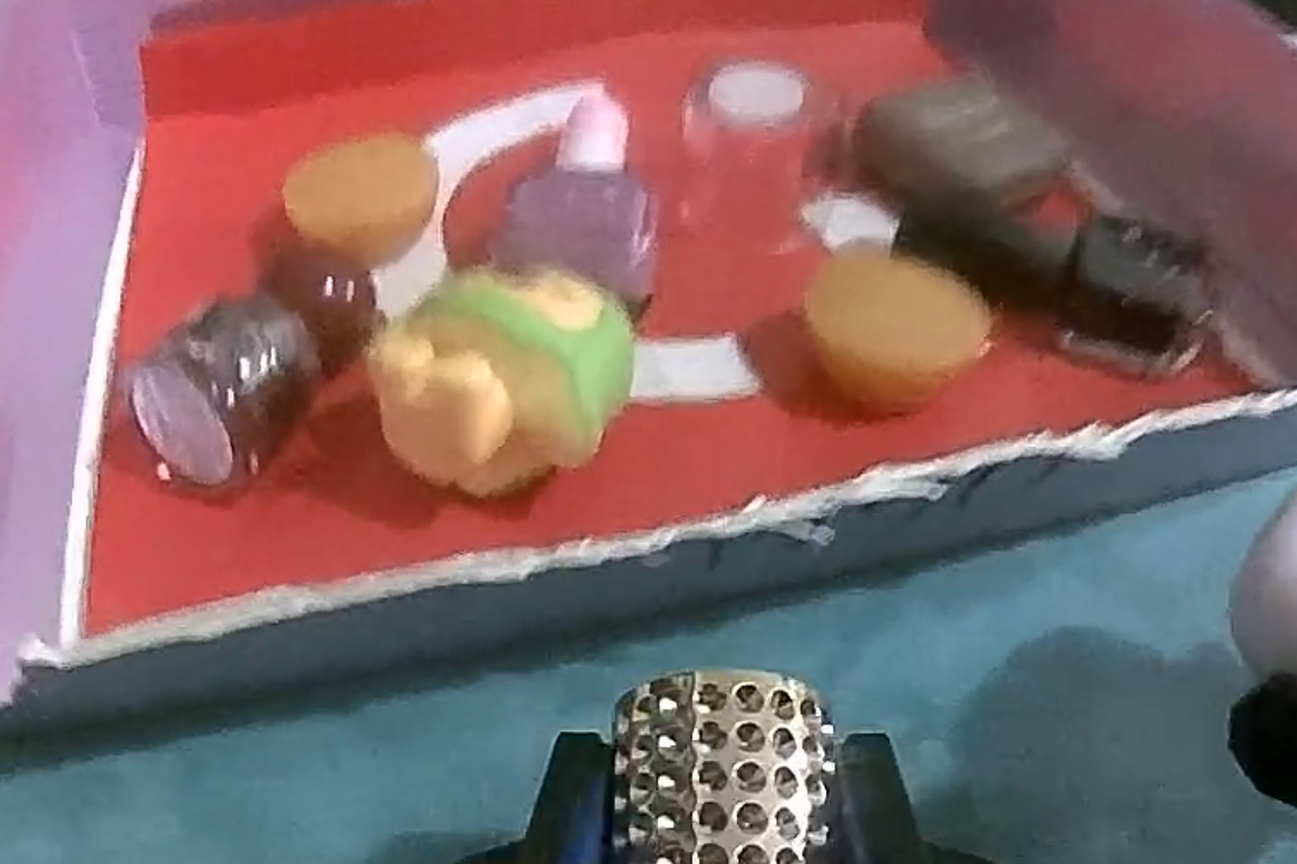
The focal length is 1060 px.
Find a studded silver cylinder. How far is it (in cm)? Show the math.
Location: (720, 763)
Edges: (612, 826), (830, 826)
Span in the image = 830 - 612 = 218 px
Actual span: about 2.3 cm
Depth = focal length * actual span / span in the image = 1060 * 2.3 / 218 = 11.2 cm
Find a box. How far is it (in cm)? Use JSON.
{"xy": [81, 165], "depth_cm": 24.4}
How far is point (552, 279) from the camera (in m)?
0.184
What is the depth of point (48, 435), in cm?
19.1
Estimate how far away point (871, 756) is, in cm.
11.5
